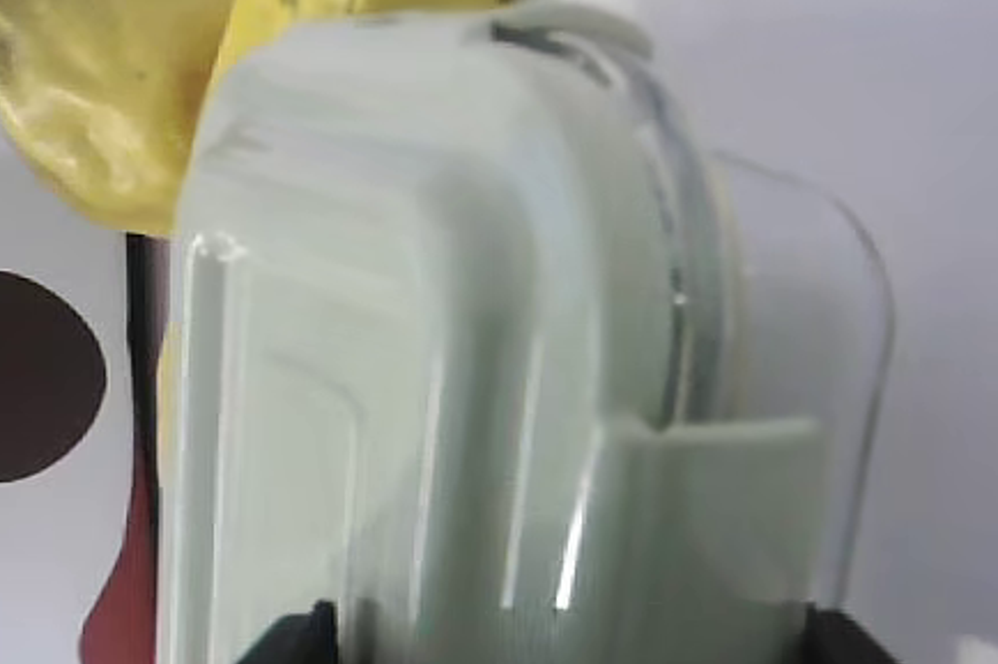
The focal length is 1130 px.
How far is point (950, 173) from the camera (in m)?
0.133
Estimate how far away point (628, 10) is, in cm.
17.0
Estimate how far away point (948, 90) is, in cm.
13.2
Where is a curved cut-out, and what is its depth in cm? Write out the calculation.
Position in the image: (24, 373)
Edges: (24, 279), (24, 476)
Span in pixels = 476 - 279 = 197 px
Real span ≈ 5.2 cm
Depth = focal length × real span / span in pixels = 1130 × 5.2 / 197 = 29.8 cm
